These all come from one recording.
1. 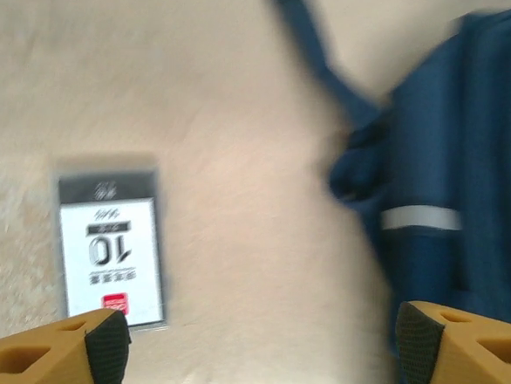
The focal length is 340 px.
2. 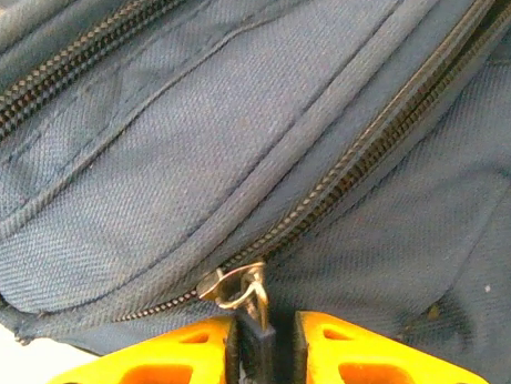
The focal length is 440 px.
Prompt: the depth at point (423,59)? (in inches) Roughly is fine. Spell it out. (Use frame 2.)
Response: Four inches.

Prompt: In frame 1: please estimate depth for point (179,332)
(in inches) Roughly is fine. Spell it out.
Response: Eight inches.

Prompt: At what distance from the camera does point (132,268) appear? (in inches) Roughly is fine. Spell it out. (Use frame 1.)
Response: Seven inches.

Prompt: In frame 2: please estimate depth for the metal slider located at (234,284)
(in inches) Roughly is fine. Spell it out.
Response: Four inches.

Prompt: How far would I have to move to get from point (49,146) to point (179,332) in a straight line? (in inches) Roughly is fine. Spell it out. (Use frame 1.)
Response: Five inches.

